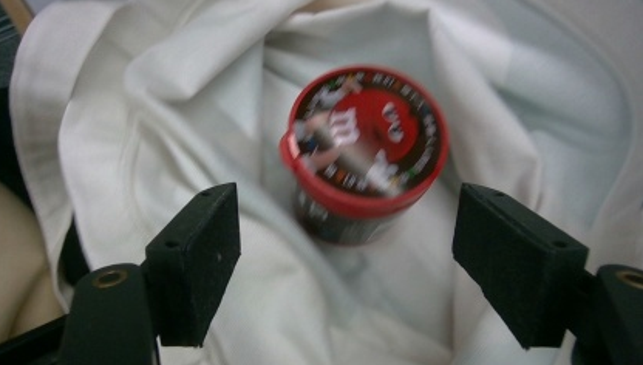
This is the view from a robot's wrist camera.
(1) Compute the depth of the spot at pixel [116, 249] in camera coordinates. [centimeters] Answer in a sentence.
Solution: The range from the camera to the spot at pixel [116, 249] is 15.9 cm.
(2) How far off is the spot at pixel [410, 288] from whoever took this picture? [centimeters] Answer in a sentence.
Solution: The spot at pixel [410, 288] appears at a camera distance of 17.8 cm.
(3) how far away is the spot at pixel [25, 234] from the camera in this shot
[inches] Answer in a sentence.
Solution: Seen from the camera, the spot at pixel [25, 234] lies at a depth of 9.3 in.
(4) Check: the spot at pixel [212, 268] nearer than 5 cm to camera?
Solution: no
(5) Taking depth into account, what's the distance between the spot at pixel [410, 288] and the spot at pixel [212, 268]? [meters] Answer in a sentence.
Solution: The estimated distance from the spot at pixel [212, 268] to the spot at pixel [410, 288] is 0.128 m.
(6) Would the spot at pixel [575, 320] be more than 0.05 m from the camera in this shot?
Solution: yes
